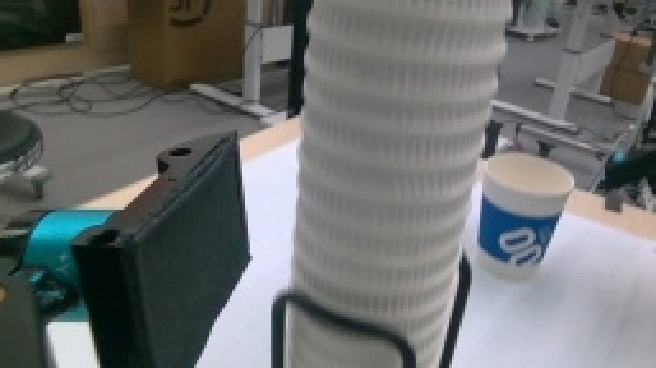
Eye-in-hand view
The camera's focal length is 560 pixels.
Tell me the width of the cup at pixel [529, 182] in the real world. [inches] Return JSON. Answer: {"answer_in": 2.5}
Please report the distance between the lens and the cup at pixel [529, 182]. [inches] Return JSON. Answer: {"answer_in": 19.2}
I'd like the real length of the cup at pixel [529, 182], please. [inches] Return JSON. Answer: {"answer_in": 4.3}
